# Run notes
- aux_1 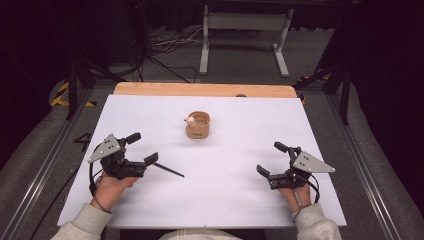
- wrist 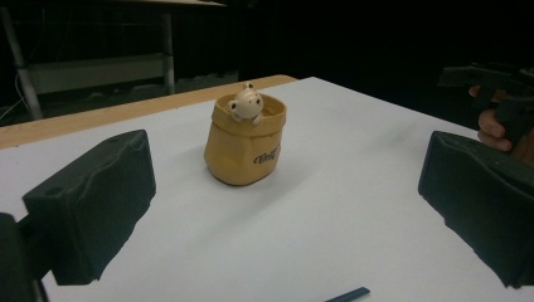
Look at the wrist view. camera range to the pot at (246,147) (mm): 265
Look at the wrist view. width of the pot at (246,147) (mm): 72
